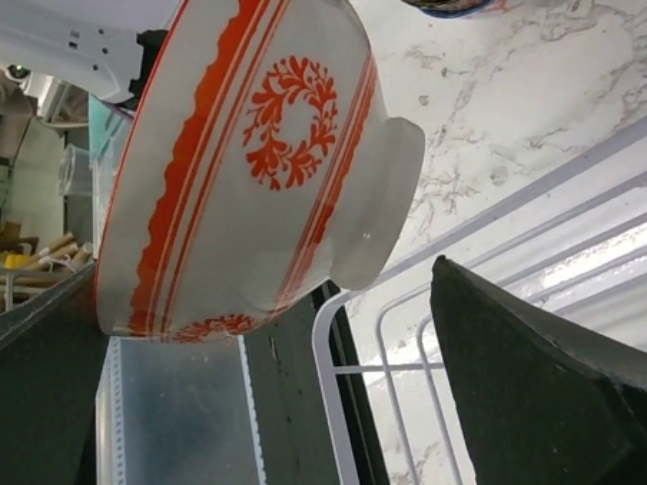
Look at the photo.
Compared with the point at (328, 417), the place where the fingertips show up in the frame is higher.
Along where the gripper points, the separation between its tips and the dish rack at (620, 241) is 8.9cm.
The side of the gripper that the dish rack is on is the right.
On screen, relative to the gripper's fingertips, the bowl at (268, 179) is higher.
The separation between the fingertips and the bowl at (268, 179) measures 4.6cm.
